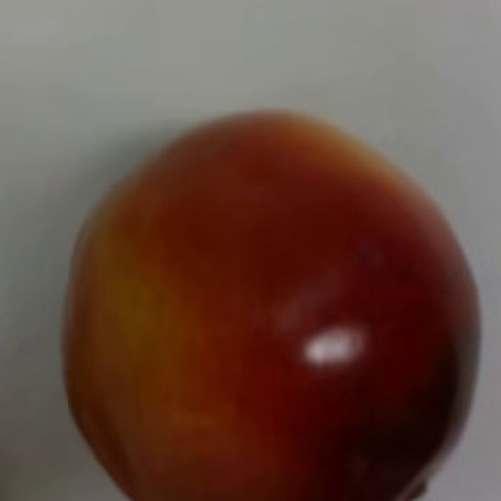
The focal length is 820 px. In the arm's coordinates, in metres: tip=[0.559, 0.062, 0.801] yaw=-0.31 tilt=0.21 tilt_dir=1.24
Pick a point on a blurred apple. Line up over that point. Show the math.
Blurred apple: at (270, 312)
Where the gripper would land: (272, 380)
Gap right in the picture: about -0.001 m
Gap up in the picture: about 0.016 m
Picture right, in the arm's axes = (cos(yaw), sin(yaw)) = (cos(-0.31), sin(-0.31)) = (0.952, -0.305)
Picture up, in the arm's axes = (-sin(yaw), cos(yaw)) = (0.305, 0.952)
Move = gap right * picture right + gap up * picture up = -0.001 * (0.952, -0.305) + 0.016 * (0.305, 0.952) = (0.004, 0.016) m
Target = tip + move = (0.559, 0.062) + (0.004, 0.016) = (0.563, 0.078) m
Length of the move = sqrt(0.004^2 + 0.016^2) = 0.016 m
Lined up already (within 0.02 m)? 0.016 < 0.02, so yes
